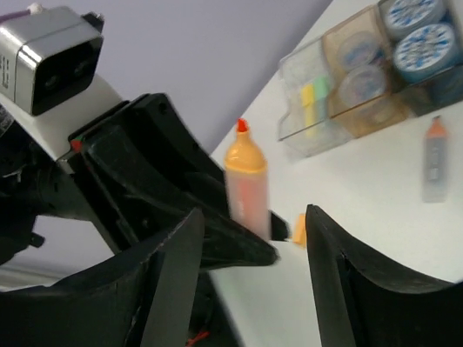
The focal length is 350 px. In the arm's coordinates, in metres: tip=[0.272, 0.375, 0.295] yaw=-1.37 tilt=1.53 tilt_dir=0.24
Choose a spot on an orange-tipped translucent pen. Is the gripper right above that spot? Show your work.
Orange-tipped translucent pen: pixel (435, 173)
Going straight down, the gripper lands at: (441, 322)
Error right in the picture ≈ 0.040 m
Error up in the picture ≈ 0.138 m
Picture right, in the arm's axes = (cos(yaw), sin(yaw)) = (cos(-1.37), sin(-1.37)) = (0.199, -0.980)
Picture up, in the arm's axes = (-sin(yaw), cos(yaw)) = (0.980, 0.199)
Move = error right × picture right + error up × picture up = 0.040 × (0.199, -0.980) + 0.138 × (0.980, 0.199) = (0.143, -0.012) m
Goal = tip + move = (0.272, 0.375) + (0.143, -0.012) = (0.415, 0.363) m
Distance to move = √(0.143² + (-0.012)²) = 0.144 m
Lined up (within 0.02 m)? 0.144 ≥ 0.02, so no
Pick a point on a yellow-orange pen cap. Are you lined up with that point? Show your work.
Yellow-orange pen cap: pixel (244, 157)
Going straight down, the gripper lands at: (441, 322)
Error right in the picture ≈ -0.005 m
Error up in the picture ≈ 0.032 m
Picture right, in the arm's axes = (cos(yaw), sin(yaw)) = (cos(-1.37), sin(-1.37)) = (0.199, -0.980)
Picture up, in the arm's axes = (-sin(yaw), cos(yaw)) = (0.980, 0.199)
Move = error right × picture right + error up × picture up = -0.005 × (0.199, -0.980) + 0.032 × (0.980, 0.199) = (0.030, 0.011) m
Goal = tip + move = (0.272, 0.375) + (0.030, 0.011) = (0.302, 0.386) m
Distance to move = √(0.030² + 0.011²) = 0.032 m
Lined up (within 0.02 m)? 0.032 ≥ 0.02, so no
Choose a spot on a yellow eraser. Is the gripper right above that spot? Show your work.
Yellow eraser: pixel (300, 243)
Going straight down, the gripper lands at: (441, 322)
Error right in the picture ≈ -0.140 m
Error up in the picture ≈ 0.115 m
Picture right, in the arm's axes = (cos(yaw), sin(yaw)) = (cos(-1.37), sin(-1.37)) = (0.199, -0.980)
Picture up, in the arm's axes = (-sin(yaw), cos(yaw)) = (0.980, 0.199)
Move = error right × picture right + error up × picture up = -0.140 × (0.199, -0.980) + 0.115 × (0.980, 0.199) = (0.085, 0.160) m
Goal = tip + move = (0.272, 0.375) + (0.085, 0.160) = (0.357, 0.535) m
Distance to move = √(0.085² + 0.160²) = 0.181 m
Lined up (within 0.02 m)? 0.181 ≥ 0.02, so no
